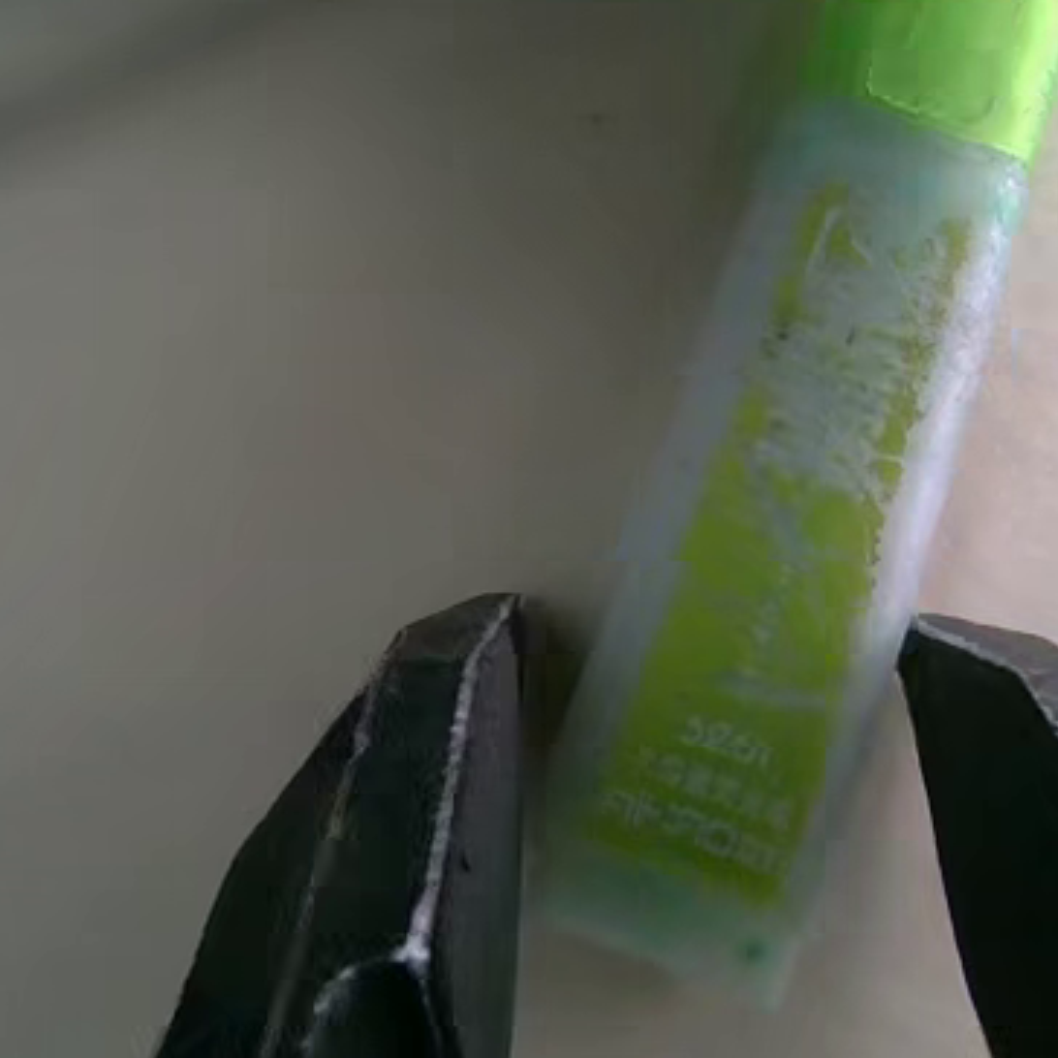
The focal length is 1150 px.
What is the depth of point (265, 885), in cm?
6.4
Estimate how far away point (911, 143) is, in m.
0.097
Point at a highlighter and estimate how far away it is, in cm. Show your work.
Pixel: (829, 428)
Endpoints: (693, 359), (955, 446)
Size in the image = sqrt((955 - 693)^2 + (446 - 359)^2) = 276 px
Actual size ≈ 2.3 cm
Distance = focal length * actual size / size in the image = 1150 * 2.3 / 276 = 9.6 cm
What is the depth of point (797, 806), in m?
0.091
